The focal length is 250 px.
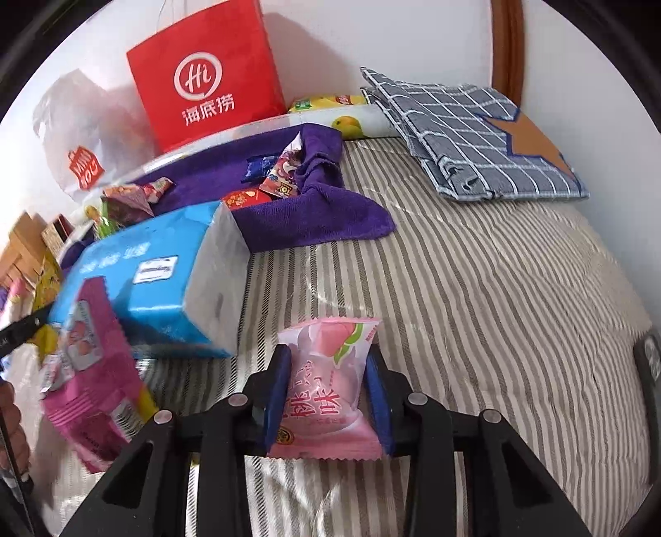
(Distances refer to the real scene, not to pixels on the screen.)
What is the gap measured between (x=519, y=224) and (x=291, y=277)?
207 millimetres

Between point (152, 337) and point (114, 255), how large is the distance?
6.5 cm

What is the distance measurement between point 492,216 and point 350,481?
0.23 m

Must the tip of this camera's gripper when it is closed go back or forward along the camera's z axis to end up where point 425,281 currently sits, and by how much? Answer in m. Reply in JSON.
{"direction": "forward", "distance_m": 0.025}

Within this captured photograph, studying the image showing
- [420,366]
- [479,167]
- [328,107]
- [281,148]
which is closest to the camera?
[420,366]

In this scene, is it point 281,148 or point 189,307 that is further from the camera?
point 281,148

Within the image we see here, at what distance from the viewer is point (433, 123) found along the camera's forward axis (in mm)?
216

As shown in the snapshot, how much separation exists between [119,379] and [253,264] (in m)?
0.12

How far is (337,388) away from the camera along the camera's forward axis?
90mm

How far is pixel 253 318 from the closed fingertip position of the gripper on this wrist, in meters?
0.05

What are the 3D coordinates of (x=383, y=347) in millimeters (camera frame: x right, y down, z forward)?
(30, 32, 130)

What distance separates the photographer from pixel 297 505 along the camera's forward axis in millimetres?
83

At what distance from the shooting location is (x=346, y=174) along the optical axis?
25.5 centimetres

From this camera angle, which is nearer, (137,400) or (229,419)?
(229,419)

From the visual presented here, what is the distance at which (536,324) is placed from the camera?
12.0cm

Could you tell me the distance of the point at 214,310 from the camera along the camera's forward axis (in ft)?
0.39

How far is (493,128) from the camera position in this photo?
0.828 ft

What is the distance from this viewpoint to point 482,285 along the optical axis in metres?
0.15

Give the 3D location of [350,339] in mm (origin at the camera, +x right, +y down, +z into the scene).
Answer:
(10, 22, 105)

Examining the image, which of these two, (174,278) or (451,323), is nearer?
(174,278)

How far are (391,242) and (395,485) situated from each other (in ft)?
0.51

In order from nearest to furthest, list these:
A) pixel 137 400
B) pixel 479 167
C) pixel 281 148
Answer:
pixel 137 400
pixel 479 167
pixel 281 148

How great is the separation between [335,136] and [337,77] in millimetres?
222

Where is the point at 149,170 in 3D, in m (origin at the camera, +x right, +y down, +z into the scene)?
(-0.282, -0.187, 0.302)

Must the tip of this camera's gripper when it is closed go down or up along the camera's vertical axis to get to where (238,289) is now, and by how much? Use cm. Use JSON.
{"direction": "up", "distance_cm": 3.5}

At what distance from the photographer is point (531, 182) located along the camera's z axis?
18.4 cm

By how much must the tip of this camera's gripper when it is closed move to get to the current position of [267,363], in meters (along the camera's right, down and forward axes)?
(-0.034, 0.005, 0.004)
